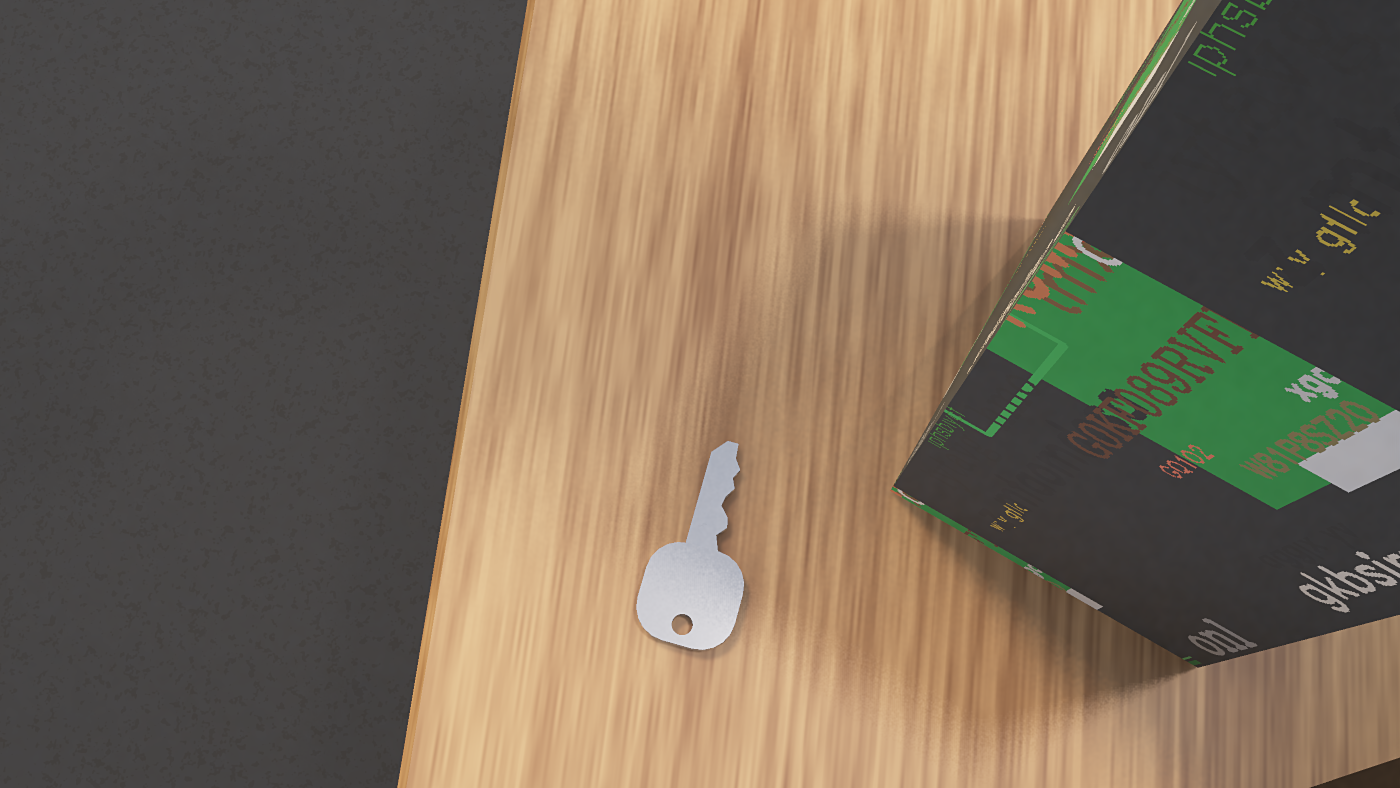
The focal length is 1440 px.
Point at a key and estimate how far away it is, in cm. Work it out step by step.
Location: (696, 569)
Edge pixels: (676, 645), (732, 442)
Size in the image = √((732 - 676)² + (645 - 442)²) = 211 px
Real size ≈ 4.1 cm
Depth = focal length × real size / size in the image = 1440 × 4.1 / 211 = 28.0 cm
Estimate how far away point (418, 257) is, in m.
0.973
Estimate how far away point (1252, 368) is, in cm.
15.8
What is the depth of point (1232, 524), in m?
0.200
